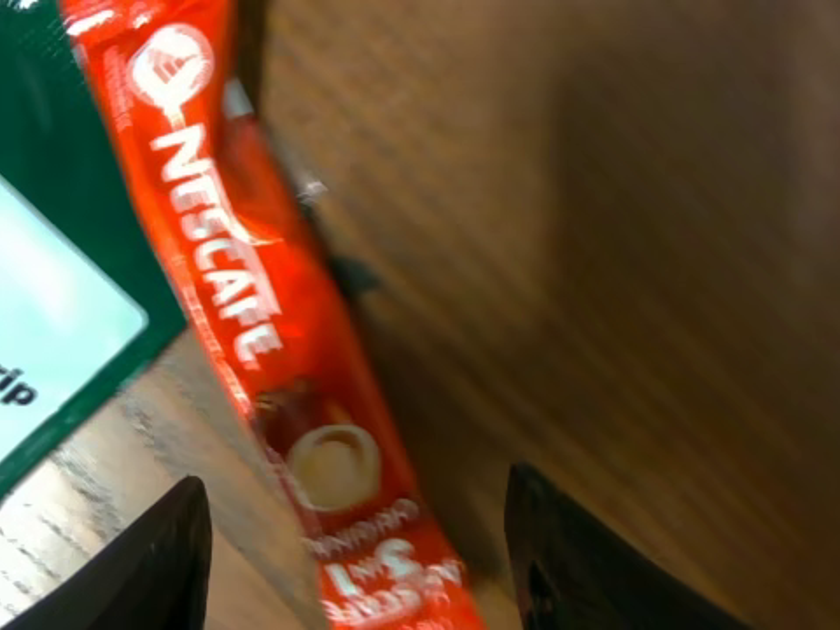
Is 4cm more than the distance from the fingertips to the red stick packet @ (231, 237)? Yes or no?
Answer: no
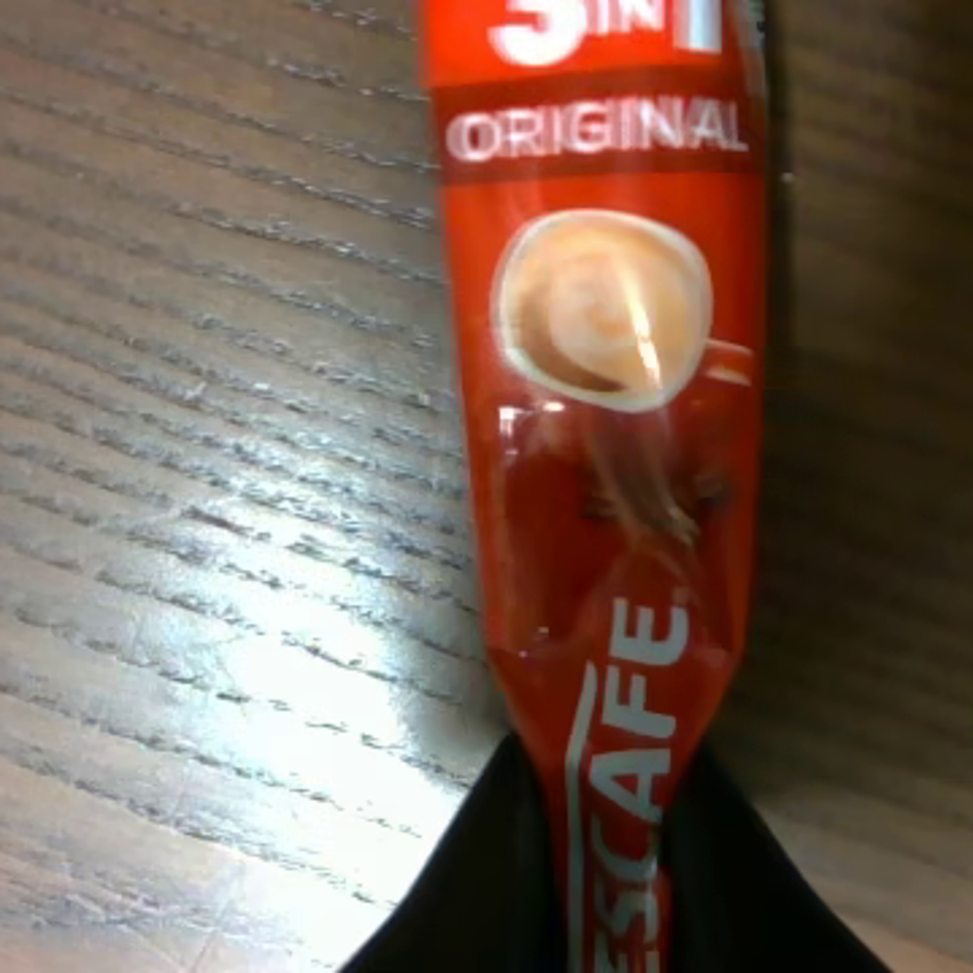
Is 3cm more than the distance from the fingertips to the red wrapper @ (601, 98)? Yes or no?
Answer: no
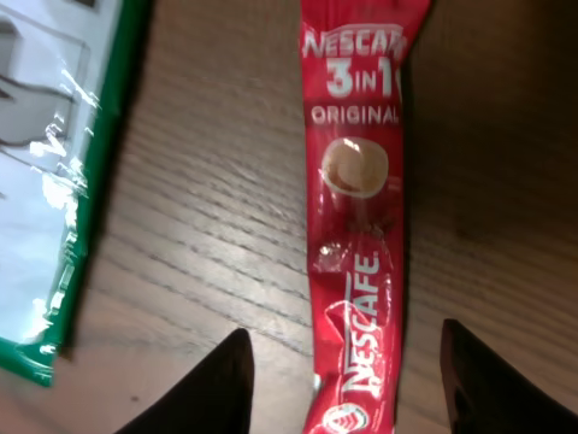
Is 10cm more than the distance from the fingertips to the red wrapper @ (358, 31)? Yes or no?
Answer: yes
